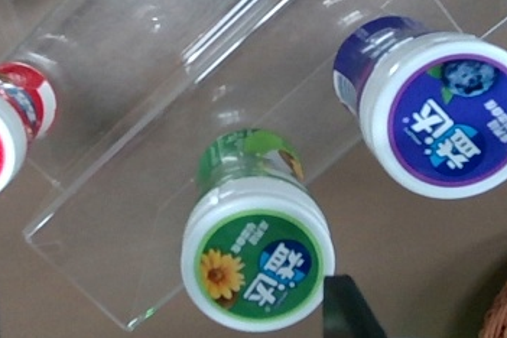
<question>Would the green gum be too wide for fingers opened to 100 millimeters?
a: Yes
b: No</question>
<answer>b</answer>
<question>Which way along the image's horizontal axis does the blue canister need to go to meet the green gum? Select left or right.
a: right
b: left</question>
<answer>b</answer>
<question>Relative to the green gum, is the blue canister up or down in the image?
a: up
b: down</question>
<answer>a</answer>
